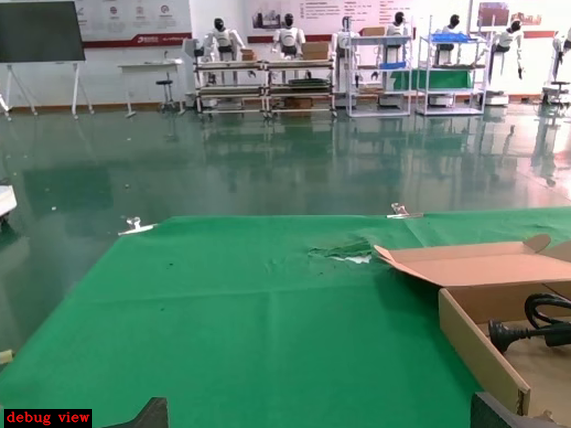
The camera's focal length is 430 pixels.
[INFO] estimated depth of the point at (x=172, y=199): 2.96 m
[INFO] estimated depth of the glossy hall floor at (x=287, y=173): 3.33 m
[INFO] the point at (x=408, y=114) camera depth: 5.07 m
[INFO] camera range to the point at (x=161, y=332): 0.54 m
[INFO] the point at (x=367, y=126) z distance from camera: 4.64 m
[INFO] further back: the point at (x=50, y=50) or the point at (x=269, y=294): the point at (x=50, y=50)
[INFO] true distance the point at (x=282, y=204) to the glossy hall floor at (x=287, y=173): 0.61 m
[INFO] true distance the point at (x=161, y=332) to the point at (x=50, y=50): 5.69 m
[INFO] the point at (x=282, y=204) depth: 2.78 m
